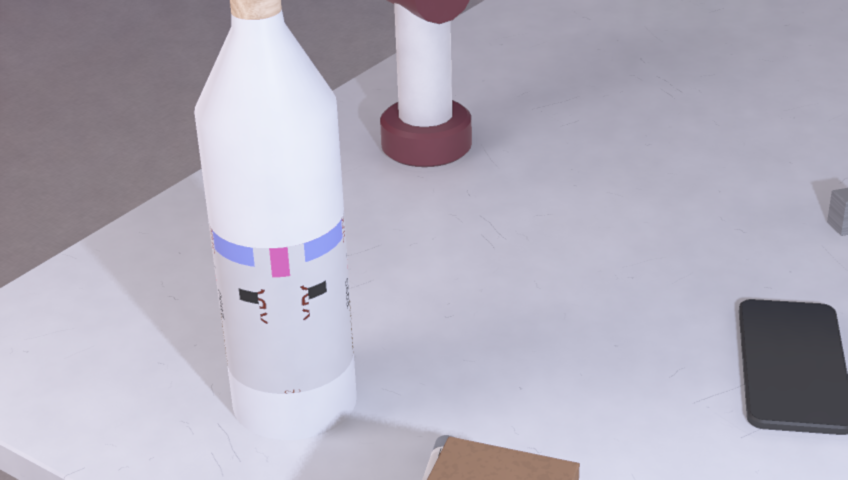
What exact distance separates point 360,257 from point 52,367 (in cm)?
26.4

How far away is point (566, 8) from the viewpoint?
1566 mm

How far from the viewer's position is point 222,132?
2.657 ft

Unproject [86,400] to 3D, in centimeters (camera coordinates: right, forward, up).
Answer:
(-24.2, 97.0, -11.5)

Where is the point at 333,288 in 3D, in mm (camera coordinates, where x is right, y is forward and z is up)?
(-59, 884, -32)

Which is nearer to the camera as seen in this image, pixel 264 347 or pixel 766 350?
pixel 264 347

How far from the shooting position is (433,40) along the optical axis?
3.941ft

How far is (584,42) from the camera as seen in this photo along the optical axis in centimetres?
148.2

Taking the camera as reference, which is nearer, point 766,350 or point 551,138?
point 766,350

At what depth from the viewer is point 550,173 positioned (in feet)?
4.05

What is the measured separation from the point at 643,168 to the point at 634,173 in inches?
0.51

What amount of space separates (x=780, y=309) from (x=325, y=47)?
230.0 centimetres

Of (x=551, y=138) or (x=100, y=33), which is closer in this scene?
(x=551, y=138)

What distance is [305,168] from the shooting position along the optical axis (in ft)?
2.71

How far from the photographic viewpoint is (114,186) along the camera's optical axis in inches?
104.98

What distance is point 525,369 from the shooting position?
0.99 m

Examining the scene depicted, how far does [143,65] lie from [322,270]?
2.40m
